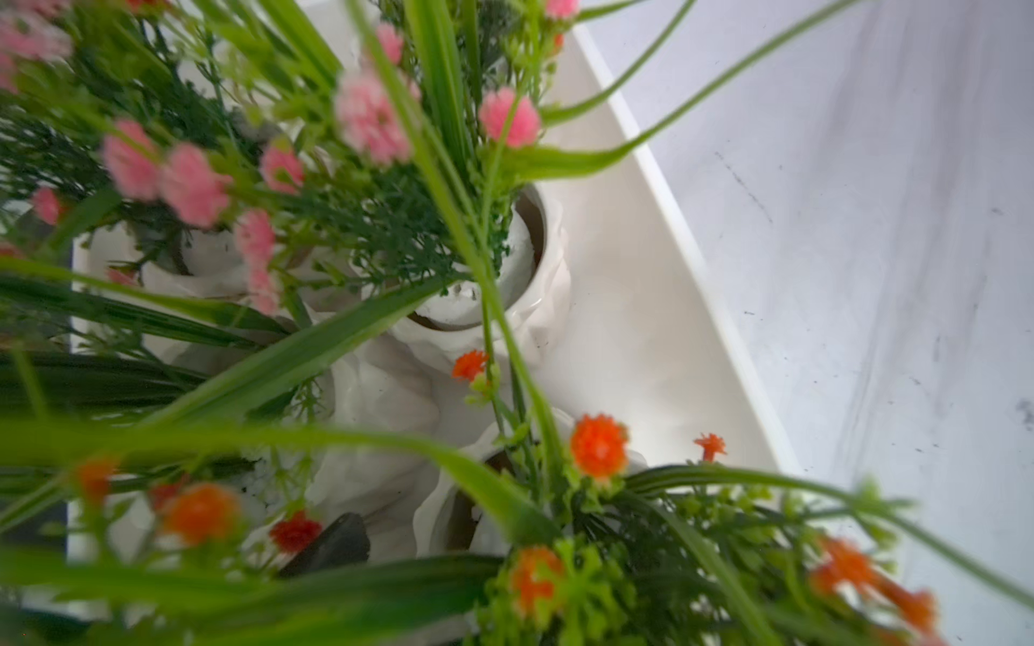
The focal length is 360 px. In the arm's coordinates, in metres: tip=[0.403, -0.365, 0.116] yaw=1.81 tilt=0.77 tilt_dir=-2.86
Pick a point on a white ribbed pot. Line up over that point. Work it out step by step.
White ribbed pot: pixel (537, 290)
Where the gripper would land: (540, 486)
Error right in the picture ≈ 0.002 m
Error up in the picture ≈ 0.070 m
Picture right, in the arm's axes = (cos(yaw), sin(yaw)) = (cos(1.81), sin(1.81)) = (-0.237, 0.972)
Picture up, in the arm's axes = (-sin(yaw), cos(yaw)) = (-0.972, -0.237)
Move = error right × picture right + error up × picture up = 0.002 × (-0.237, 0.972) + 0.070 × (-0.972, -0.237) = (-0.069, -0.015) m
Goal = tip + move = (0.403, -0.365) + (-0.069, -0.015) = (0.334, -0.380) m
Length of the move = √((-0.069)² + (-0.015)²) = 0.071 m
Lined up already (within 0.02 m)? 0.071 ≥ 0.02, so no
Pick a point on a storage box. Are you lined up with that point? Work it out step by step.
Storage box: pixel (621, 313)
Where the gripper would land: (540, 486)
Error right in the picture ≈ 0.046 m
Error up in the picture ≈ 0.084 m
Picture right, in the arm's axes = (cos(yaw), sin(yaw)) = (cos(1.81), sin(1.81)) = (-0.237, 0.972)
Picture up, in the arm's axes = (-sin(yaw), cos(yaw)) = (-0.972, -0.237)
Move = error right × picture right + error up × picture up = 0.046 × (-0.237, 0.972) + 0.084 × (-0.972, -0.237) = (-0.093, 0.025) m
Goal = tip + move = (0.403, -0.365) + (-0.093, 0.025) = (0.310, -0.340) m
Length of the move = √((-0.093)² + 0.025²) = 0.096 m
Lined up (within 0.02 m)? 0.096 ≥ 0.02, so no
